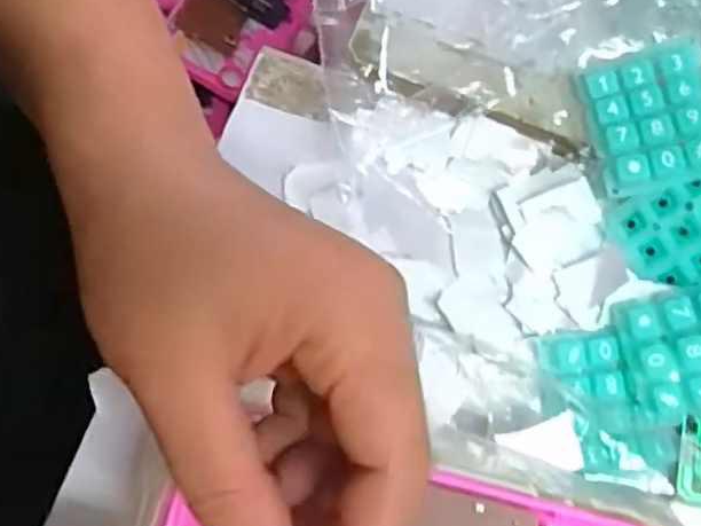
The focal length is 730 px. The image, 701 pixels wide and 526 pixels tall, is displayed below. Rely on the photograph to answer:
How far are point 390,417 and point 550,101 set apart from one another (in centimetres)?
19.6

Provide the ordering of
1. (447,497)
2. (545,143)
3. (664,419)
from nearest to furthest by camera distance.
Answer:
(447,497) → (664,419) → (545,143)

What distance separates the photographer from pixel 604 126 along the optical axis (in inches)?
11.71

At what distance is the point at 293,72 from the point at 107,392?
15.8 centimetres

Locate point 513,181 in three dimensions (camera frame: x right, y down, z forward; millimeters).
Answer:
(70, -35, 312)

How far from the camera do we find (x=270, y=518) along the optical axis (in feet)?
0.575

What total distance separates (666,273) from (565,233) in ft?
0.144

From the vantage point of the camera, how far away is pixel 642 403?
28.2cm

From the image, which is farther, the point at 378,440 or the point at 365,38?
the point at 365,38

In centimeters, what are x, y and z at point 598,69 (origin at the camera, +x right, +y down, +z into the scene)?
(10.4, -8.1, 30.3)

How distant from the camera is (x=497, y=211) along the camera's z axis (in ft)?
1.014

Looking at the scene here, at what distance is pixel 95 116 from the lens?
197 millimetres

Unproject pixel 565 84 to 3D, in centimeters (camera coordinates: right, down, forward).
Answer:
(9.3, -7.7, 31.3)

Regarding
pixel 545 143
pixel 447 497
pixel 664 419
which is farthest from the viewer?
pixel 545 143

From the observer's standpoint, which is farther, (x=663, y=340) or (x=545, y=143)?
(x=545, y=143)

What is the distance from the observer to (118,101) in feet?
0.659

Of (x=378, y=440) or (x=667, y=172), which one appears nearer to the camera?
(x=378, y=440)

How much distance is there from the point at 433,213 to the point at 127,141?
0.493 feet

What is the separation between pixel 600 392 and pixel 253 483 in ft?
0.538

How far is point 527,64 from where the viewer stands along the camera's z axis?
32.0cm

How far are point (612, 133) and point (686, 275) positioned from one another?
0.065 m

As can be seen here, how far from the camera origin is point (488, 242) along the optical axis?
305 mm

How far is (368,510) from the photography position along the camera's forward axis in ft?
0.562
